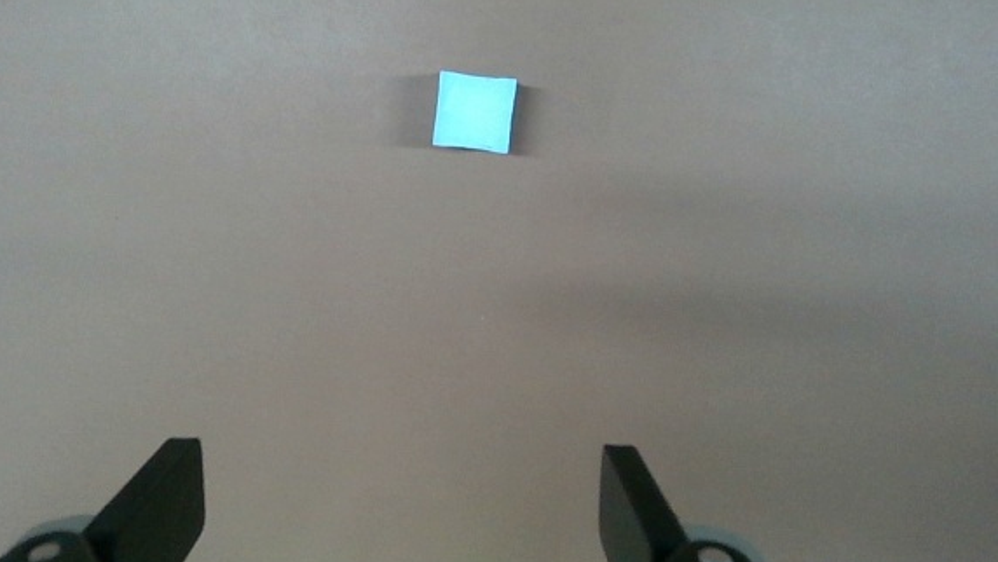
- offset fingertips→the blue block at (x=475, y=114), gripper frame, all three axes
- 3.4 centimeters to the right; 11.9 centimeters up; 38.6 centimeters forward
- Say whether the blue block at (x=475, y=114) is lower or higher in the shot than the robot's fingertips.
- higher
